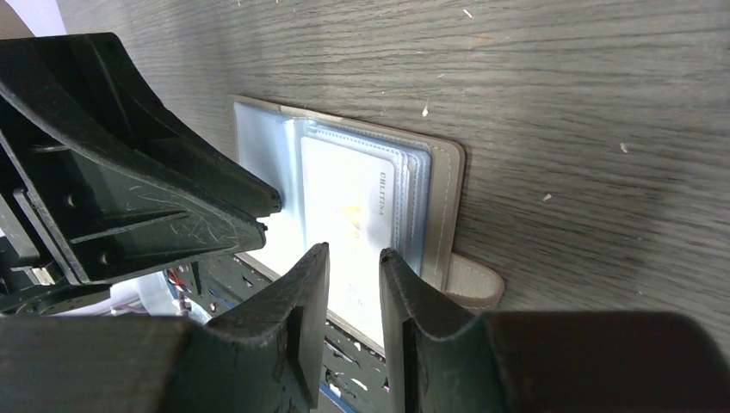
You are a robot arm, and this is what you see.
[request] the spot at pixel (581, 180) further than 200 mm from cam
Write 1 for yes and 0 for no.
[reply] 0
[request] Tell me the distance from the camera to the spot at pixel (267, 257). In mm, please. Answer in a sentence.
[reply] The spot at pixel (267, 257) lies at roughly 253 mm from the camera.
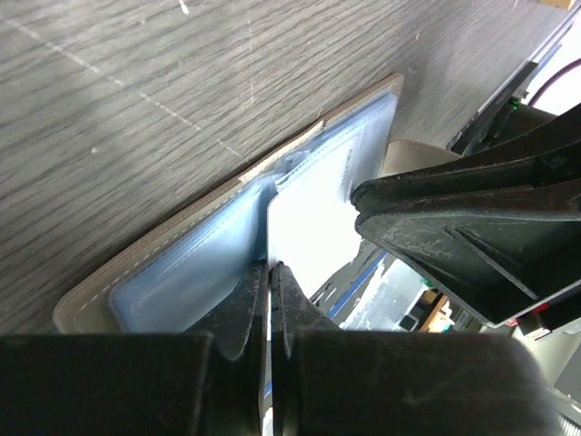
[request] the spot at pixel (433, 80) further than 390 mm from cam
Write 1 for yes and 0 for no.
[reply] 0
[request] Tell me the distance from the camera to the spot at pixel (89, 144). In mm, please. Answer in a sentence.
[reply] The spot at pixel (89, 144) lies at roughly 74 mm from the camera.
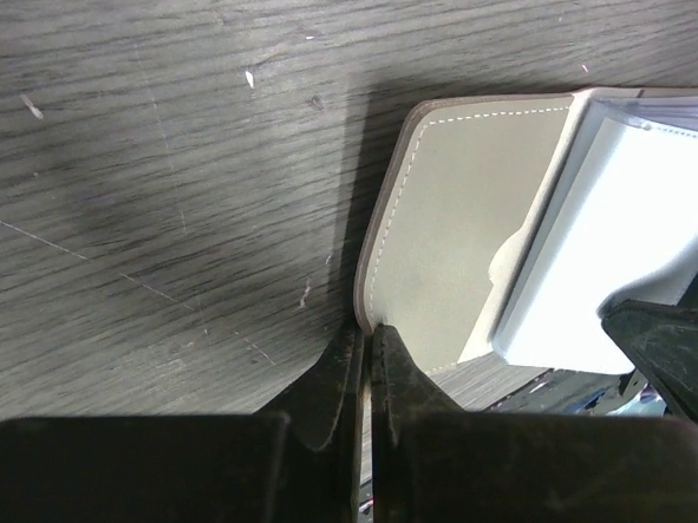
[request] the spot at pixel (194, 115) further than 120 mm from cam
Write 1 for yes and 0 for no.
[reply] 0
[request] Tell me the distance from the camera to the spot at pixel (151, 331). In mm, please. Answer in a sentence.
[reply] The spot at pixel (151, 331) lies at roughly 112 mm from the camera.
